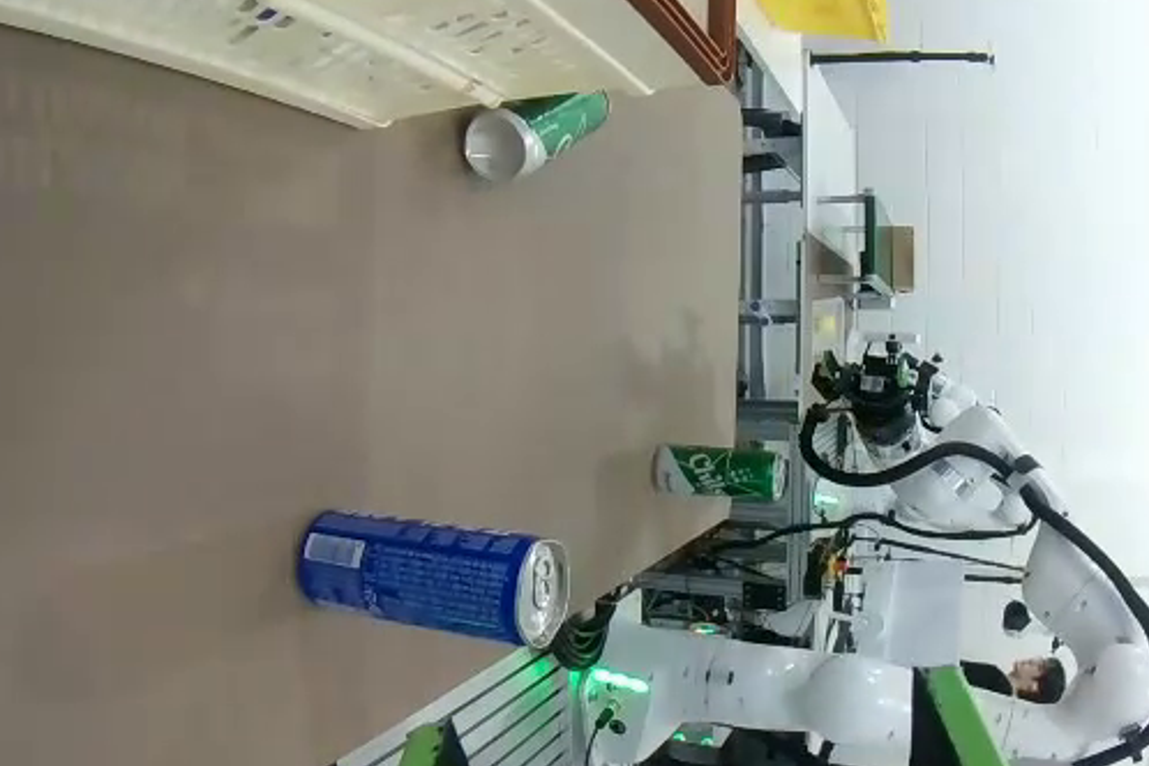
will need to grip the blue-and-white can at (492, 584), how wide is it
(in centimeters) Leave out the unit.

4.9

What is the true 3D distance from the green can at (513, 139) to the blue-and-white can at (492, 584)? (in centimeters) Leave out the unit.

29.0

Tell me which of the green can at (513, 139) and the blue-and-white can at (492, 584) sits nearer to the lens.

blue-and-white can

